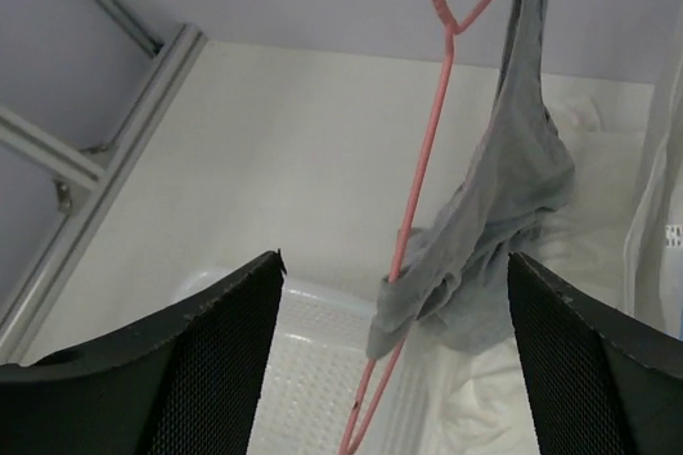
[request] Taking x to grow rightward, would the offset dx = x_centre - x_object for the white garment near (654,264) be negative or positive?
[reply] Negative.
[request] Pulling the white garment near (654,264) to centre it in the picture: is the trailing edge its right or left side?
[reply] Right.
